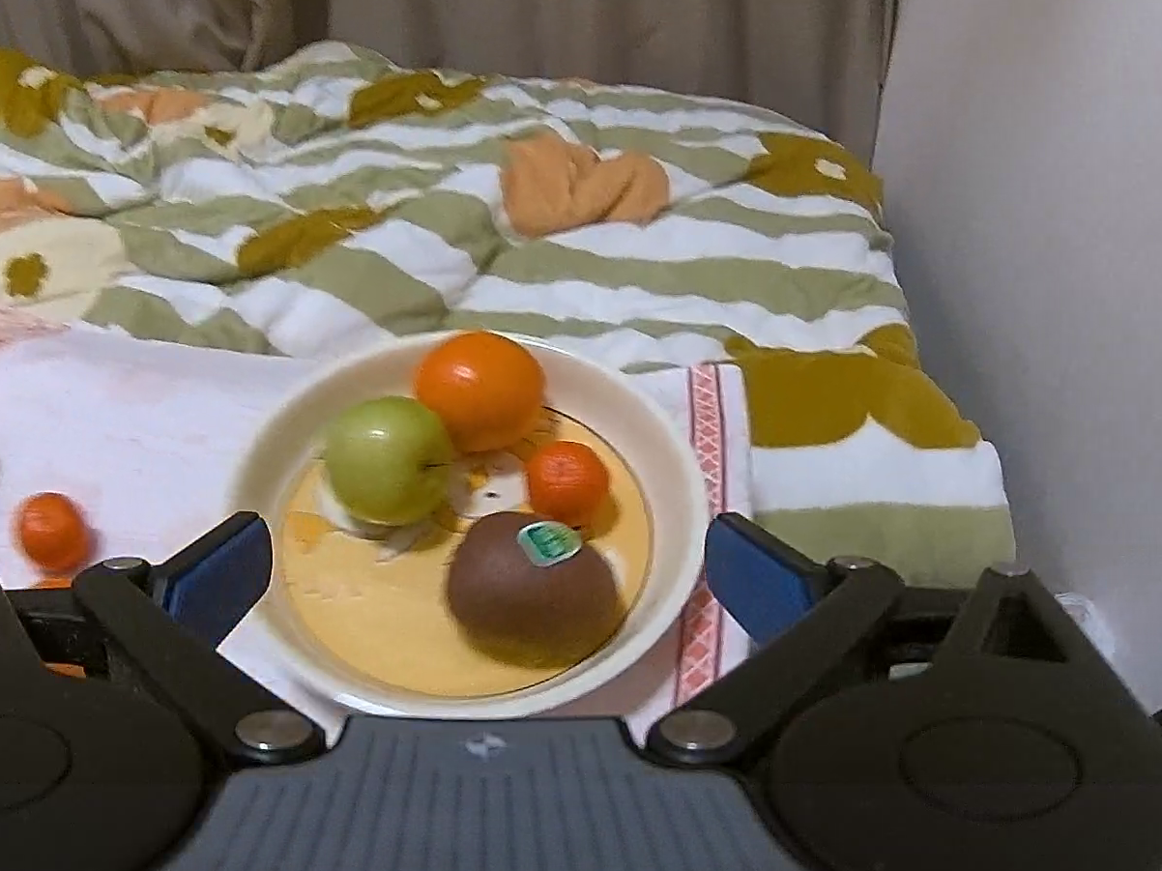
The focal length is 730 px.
Query: Compare the green apple near column 389, row 455 with the striped quilt: which one is closer to the camera?
a) the striped quilt
b) the green apple
Result: b
Query: Determine the physical width of the green apple near column 389, row 455.
a) 1.1 in
b) 2.1 in
Result: b
